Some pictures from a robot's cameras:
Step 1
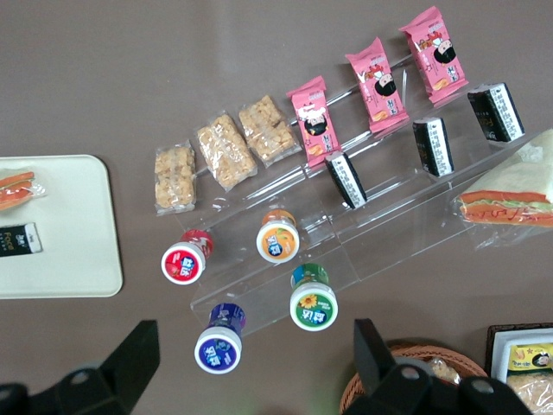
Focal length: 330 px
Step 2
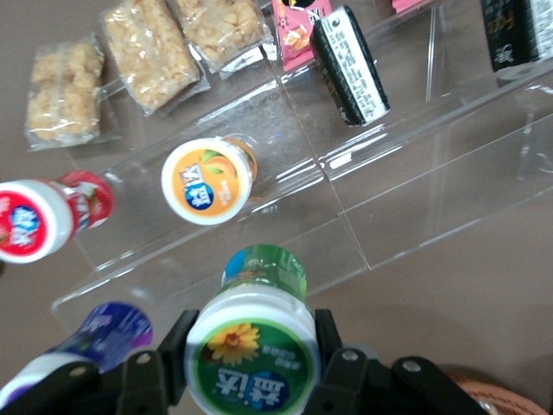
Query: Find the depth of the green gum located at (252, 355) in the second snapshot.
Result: around 124 mm
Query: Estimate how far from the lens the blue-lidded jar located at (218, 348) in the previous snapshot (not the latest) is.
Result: around 393 mm
